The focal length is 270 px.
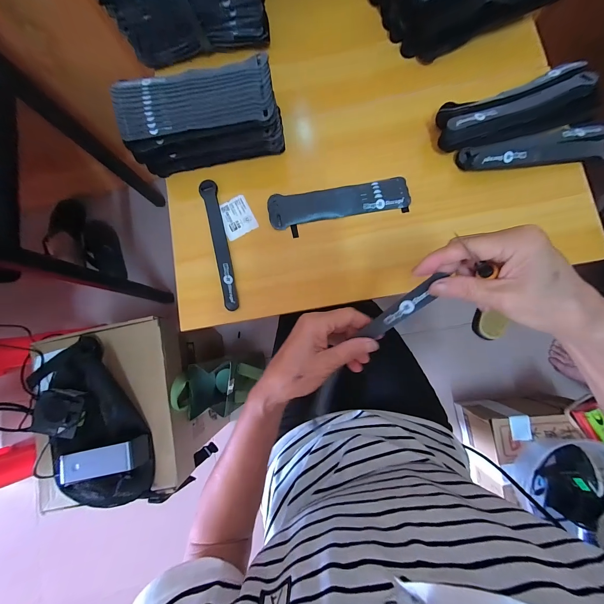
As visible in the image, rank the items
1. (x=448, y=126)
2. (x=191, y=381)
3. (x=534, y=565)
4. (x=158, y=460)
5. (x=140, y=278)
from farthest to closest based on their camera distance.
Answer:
(x=140, y=278)
(x=191, y=381)
(x=158, y=460)
(x=448, y=126)
(x=534, y=565)

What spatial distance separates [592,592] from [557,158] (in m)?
0.453

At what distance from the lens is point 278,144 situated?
40.1 centimetres

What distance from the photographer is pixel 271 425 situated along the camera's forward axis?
0.892 feet

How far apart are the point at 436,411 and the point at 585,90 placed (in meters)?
0.489

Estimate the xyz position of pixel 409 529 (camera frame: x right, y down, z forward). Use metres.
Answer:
(0.089, 0.188, 0.225)

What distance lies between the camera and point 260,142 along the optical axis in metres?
0.393

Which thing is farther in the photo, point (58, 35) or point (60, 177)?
point (60, 177)

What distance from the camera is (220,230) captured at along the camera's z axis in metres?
0.405

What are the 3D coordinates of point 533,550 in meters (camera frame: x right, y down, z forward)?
(0.170, 0.183, 0.201)

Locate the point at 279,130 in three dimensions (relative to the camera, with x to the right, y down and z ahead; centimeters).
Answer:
(-3.2, -24.1, 38.2)

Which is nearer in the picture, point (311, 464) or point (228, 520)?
point (228, 520)

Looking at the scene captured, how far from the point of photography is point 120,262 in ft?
3.238

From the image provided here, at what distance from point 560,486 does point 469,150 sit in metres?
0.672

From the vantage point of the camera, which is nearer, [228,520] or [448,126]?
[228,520]

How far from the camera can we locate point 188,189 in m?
0.429

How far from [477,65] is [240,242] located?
0.526m

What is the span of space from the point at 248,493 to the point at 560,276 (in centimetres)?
34.3

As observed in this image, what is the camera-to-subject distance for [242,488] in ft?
0.936

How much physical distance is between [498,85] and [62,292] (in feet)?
4.287

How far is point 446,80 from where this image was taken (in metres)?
0.527

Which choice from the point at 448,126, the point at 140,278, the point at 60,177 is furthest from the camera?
the point at 60,177

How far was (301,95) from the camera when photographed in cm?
66.1
